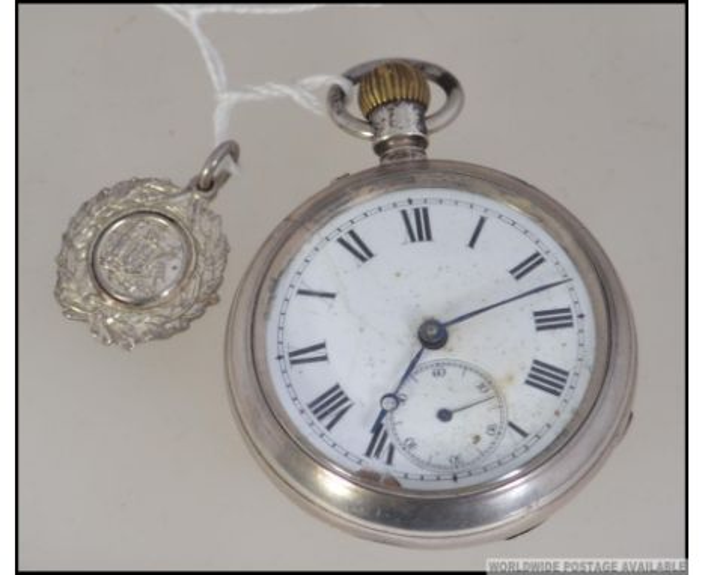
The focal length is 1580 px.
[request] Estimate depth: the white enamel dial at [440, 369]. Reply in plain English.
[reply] About 19.7 centimeters from the camera.
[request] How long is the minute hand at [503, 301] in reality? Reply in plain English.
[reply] Maybe 1.7 centimeters.
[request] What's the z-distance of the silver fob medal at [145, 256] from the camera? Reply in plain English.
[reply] Approximately 20.6 centimeters.
